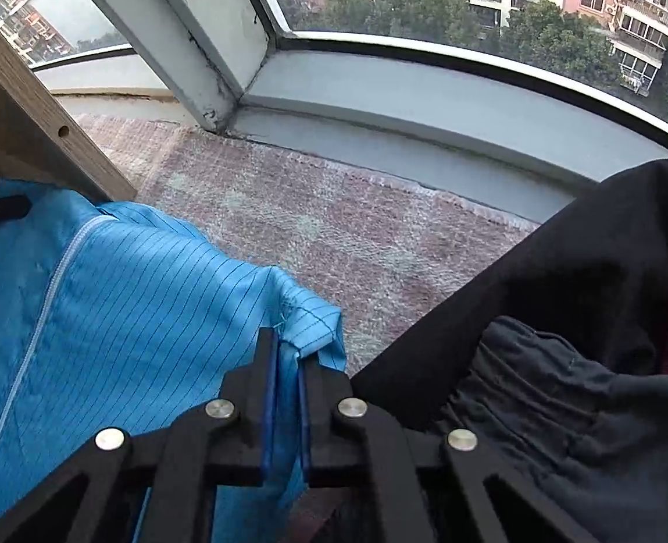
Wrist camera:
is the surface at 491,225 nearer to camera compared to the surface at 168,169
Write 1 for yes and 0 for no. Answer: 1
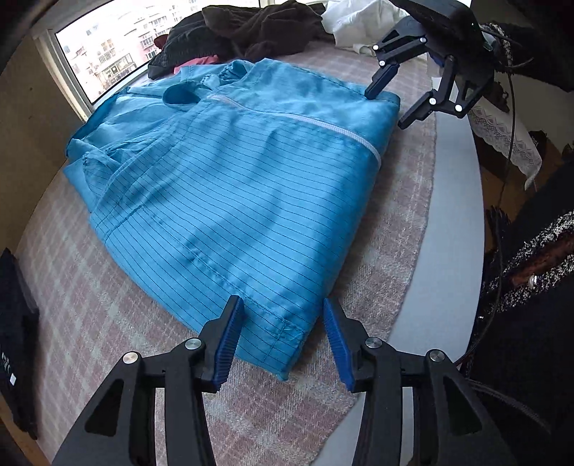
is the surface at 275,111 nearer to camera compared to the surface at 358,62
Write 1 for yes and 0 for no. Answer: 1
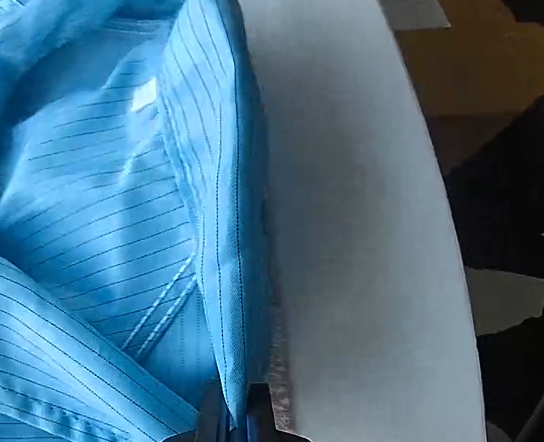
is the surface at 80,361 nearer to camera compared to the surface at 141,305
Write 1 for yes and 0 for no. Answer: 1
